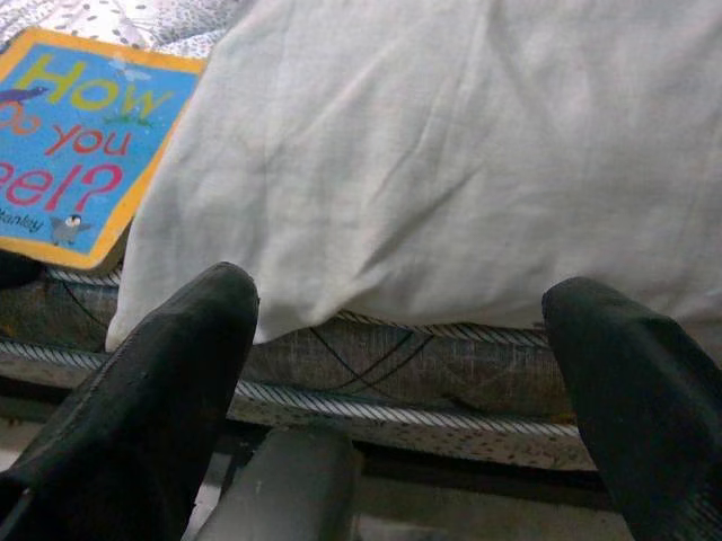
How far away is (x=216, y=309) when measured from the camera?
80mm

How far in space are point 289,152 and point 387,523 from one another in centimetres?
53.9

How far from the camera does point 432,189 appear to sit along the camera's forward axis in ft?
0.54

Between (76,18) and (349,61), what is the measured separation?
13.73 inches

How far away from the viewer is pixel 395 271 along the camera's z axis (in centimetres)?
17.5

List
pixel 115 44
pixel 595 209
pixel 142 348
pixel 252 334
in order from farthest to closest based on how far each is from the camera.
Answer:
pixel 115 44
pixel 595 209
pixel 252 334
pixel 142 348

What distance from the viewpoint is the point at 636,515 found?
0.07 metres

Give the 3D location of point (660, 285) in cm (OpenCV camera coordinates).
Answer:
(10.7, 0.6, 16.4)

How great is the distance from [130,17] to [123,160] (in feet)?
0.59

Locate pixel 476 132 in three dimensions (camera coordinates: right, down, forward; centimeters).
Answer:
(3.9, -4.6, 15.7)

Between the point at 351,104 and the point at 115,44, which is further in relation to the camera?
the point at 115,44

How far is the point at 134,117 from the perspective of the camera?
318 mm

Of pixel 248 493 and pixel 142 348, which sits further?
pixel 248 493

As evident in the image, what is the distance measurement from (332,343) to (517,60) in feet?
0.53

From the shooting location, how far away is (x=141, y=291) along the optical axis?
0.709ft

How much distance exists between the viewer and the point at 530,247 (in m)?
0.16

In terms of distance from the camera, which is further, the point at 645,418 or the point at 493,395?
the point at 493,395

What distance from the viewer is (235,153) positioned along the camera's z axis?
187 mm

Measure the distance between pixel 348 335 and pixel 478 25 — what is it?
0.514 ft

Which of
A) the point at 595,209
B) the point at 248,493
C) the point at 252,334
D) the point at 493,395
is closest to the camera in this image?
the point at 252,334

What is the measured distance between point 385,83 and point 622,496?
0.14 metres

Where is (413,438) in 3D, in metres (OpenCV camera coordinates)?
(0.036, 0.121, 0.322)

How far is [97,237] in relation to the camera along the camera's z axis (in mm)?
263
